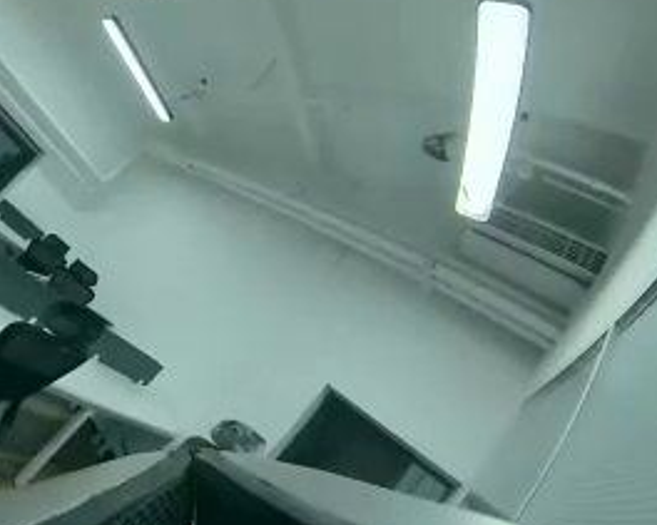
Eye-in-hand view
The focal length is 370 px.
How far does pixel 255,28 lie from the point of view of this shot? 2.86m
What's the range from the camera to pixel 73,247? 4.37m
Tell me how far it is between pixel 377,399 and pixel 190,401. 1.58m
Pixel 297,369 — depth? 3.09m
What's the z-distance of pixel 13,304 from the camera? 1.64m
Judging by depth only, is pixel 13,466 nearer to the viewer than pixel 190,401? Yes
